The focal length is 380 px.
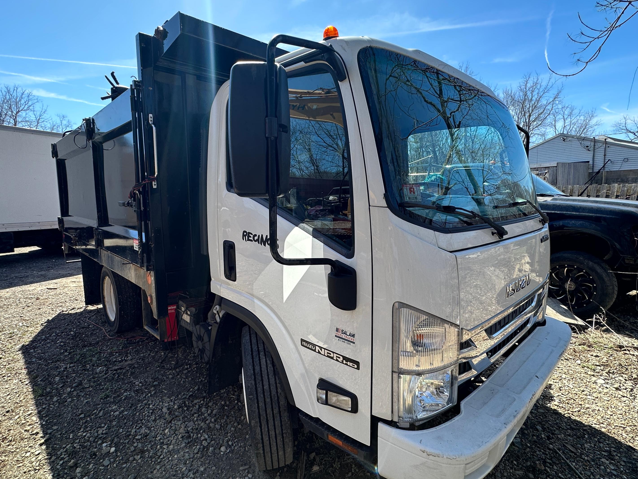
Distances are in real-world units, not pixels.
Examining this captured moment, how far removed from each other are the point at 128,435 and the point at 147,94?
2.56m

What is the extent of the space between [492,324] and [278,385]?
1242 mm

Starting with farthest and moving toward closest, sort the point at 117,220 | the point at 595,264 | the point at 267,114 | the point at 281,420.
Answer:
the point at 595,264 → the point at 117,220 → the point at 281,420 → the point at 267,114

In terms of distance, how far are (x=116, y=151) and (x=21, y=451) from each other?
2.62 metres

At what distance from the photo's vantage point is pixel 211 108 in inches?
103

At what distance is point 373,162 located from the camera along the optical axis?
1662 mm

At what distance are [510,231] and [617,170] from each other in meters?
31.7

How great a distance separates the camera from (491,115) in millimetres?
2506

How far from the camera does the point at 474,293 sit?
67.7 inches

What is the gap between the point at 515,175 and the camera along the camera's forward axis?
8.25ft

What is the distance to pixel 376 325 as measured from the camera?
1672 mm

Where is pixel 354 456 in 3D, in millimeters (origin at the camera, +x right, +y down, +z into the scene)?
(169, 1027, 1833)

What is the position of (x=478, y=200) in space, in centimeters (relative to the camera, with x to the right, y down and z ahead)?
(84, -21, 201)

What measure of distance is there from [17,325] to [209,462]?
4595 mm

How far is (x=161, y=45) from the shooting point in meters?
2.61

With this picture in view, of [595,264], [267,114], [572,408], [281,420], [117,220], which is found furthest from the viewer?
[595,264]

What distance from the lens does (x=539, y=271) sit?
249cm

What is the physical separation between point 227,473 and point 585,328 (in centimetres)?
427

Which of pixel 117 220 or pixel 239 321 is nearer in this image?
pixel 239 321

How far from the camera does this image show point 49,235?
35.7 ft

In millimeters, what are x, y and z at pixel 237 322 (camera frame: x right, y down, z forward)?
(-567, 569, 2655)

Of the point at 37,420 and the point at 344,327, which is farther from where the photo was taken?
the point at 37,420
